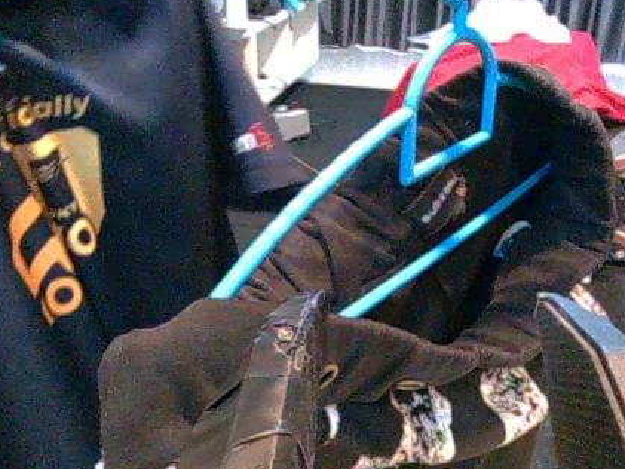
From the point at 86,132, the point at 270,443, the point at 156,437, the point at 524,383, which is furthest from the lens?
the point at 86,132

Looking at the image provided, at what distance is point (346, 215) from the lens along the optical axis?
11.78 inches

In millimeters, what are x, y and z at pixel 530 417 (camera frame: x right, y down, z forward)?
(104, 88, 276)

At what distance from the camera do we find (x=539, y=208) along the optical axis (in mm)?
322

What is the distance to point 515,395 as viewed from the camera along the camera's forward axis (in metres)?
0.27

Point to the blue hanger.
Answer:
(444,79)

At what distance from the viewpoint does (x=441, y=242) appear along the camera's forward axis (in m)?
0.31

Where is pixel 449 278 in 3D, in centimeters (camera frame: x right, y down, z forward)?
(7.5, 2.4, 32.1)

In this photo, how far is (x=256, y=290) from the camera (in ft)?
0.87

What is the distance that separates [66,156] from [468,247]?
258 mm

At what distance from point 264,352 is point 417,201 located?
0.22 metres

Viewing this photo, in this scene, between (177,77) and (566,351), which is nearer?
(566,351)

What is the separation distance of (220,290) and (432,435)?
106mm

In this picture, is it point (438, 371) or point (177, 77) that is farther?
point (177, 77)

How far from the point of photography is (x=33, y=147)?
38.5 cm

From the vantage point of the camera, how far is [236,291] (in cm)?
25.5

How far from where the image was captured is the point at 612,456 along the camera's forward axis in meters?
0.07

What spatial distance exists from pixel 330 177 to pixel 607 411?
20.7 centimetres
